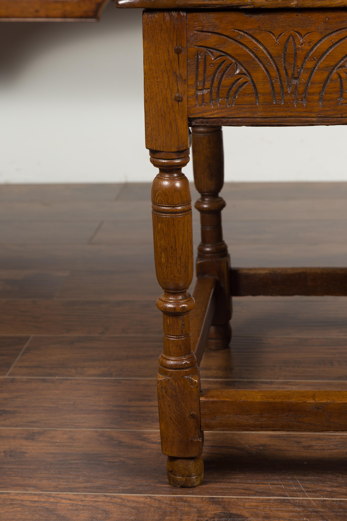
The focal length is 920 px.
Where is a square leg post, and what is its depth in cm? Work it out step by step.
Location: (171, 240)
Opposite edges: (160, 11), (182, 485)
Size in pixels = √((182 - 160)² + (485 - 11)²) = 475 px
True size ≈ 61.8 cm
Distance from the camera = focal length · true size / size in pixels = 920 · 61.8 / 475 = 119.7 cm
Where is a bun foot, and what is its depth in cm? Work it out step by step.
Location: (184, 471)
Opposite edges: (166, 470), (203, 471)
Size in pixels = √((203 - 166)² + (471 - 470)²) = 37 px
True size ≈ 5.1 cm
Distance from the camera = focal length · true size / size in pixels = 920 · 5.1 / 37 = 126.8 cm
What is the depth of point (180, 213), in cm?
119.5
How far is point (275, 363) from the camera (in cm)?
161.5
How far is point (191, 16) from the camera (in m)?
1.125
